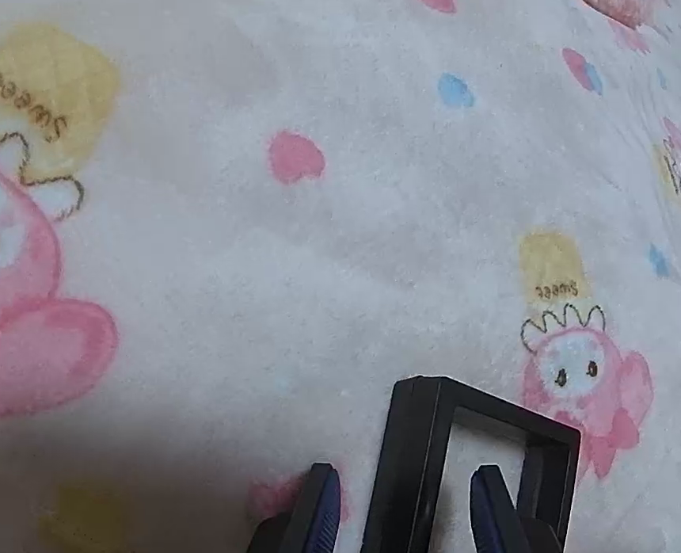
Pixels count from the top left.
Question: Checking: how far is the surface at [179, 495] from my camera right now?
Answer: Roughly 9 centimeters from the viewpoint.

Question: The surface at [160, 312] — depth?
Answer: It's 10 centimeters away.

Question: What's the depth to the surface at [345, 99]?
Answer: That's 14 centimeters.

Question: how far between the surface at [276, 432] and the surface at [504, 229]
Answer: approx 11 centimeters

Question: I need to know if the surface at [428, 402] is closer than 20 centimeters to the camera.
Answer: yes

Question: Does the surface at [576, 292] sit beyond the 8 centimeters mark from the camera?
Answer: yes

